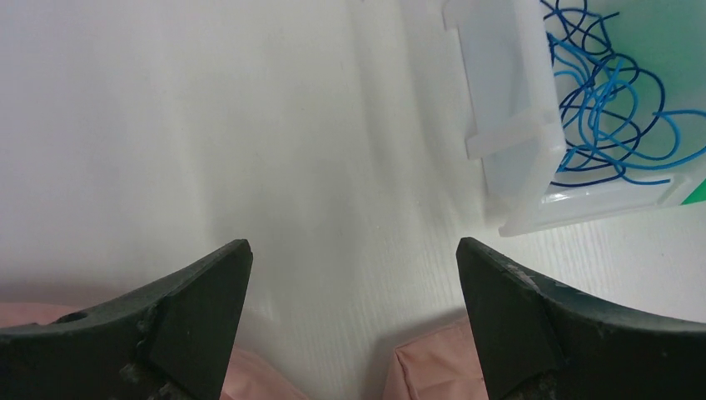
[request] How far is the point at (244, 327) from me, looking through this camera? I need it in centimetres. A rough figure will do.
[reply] 21 cm
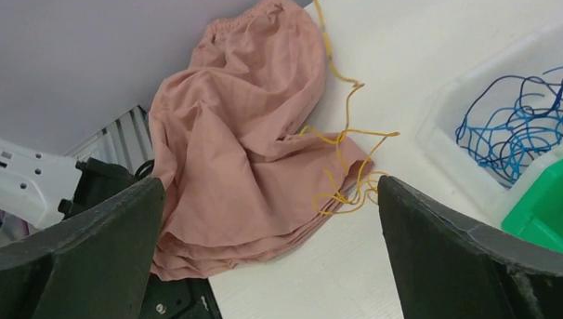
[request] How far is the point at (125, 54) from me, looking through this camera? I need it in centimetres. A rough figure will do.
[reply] 66 cm
